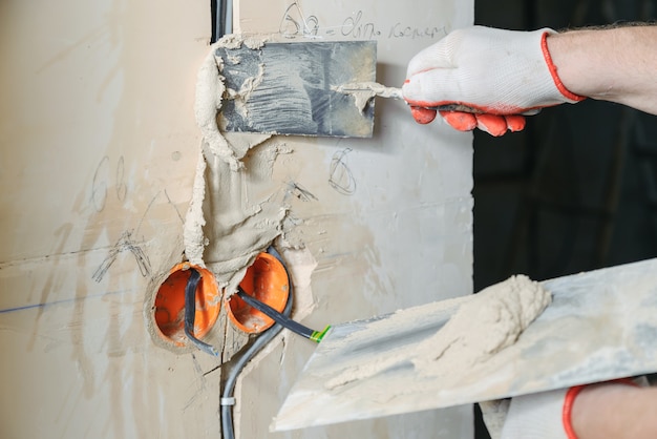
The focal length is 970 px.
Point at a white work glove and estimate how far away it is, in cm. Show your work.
Location: (486, 79)
Endpoints: (404, 83), (583, 98)
Size in pixels = √((583 - 404)² + (98 - 83)²) = 180 px
True size ≈ 14.8 cm
Distance from the camera = focal length × true size / size in pixels = 970 × 14.8 / 180 = 79.8 cm
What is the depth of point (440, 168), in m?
0.977
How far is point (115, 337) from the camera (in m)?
0.773
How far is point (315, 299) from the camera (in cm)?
90.0
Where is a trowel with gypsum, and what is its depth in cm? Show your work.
Location: (303, 88)
Endpoints: (226, 86), (478, 111)
Size in pixels = √((478 - 226)² + (111 - 86)²) = 253 px
True size ≈ 21.6 cm
Distance from the camera = focal length × true size / size in pixels = 970 × 21.6 / 253 = 82.8 cm
